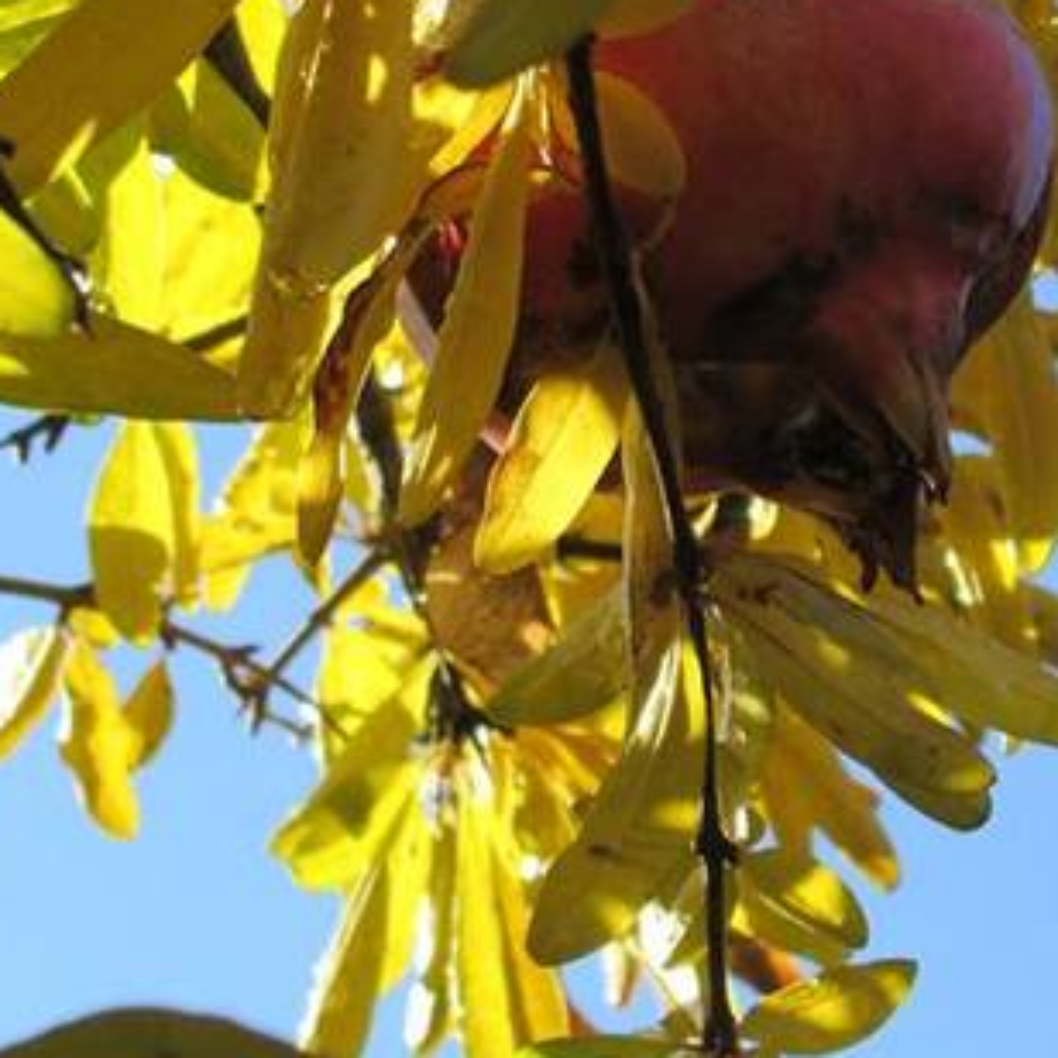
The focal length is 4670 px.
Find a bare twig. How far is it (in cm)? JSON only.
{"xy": [678, 534], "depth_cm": 62.8}
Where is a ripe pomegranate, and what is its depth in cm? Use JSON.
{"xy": [819, 207], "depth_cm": 60.3}
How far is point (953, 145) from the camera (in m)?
0.610
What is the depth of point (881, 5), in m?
0.613
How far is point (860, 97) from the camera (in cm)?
60.7
